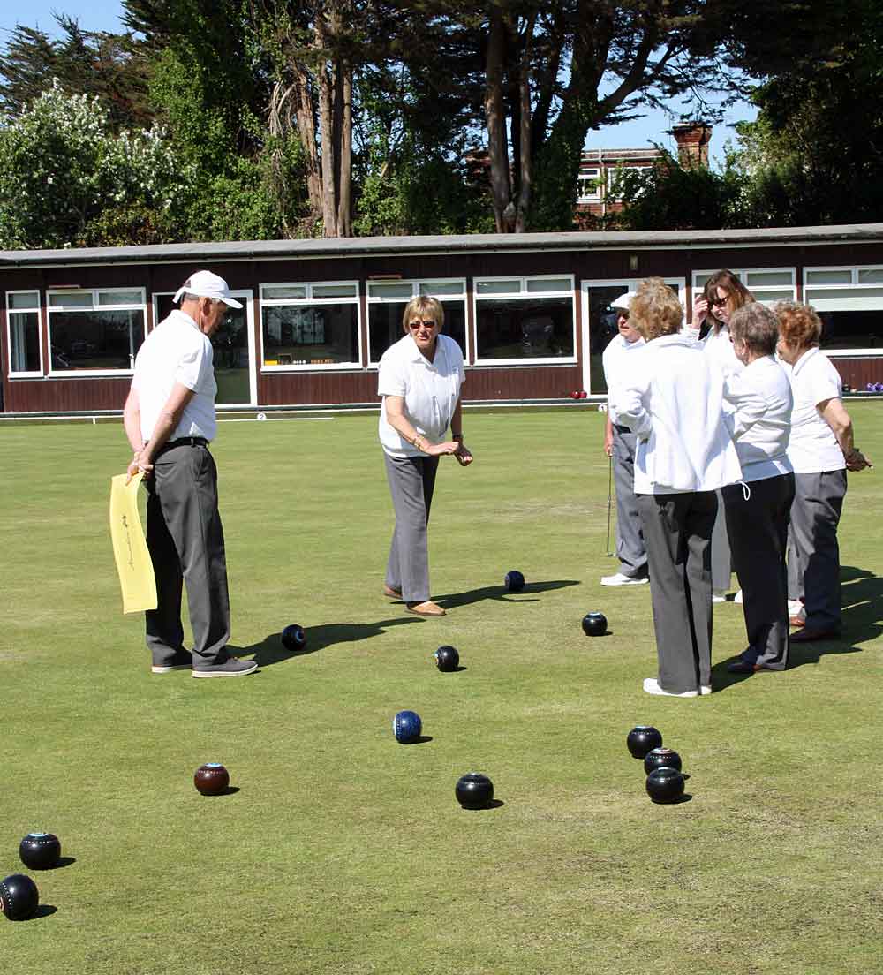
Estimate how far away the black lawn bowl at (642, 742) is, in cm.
579.3
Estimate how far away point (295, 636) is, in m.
8.20
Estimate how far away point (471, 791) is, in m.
5.20
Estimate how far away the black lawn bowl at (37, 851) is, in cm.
465.6
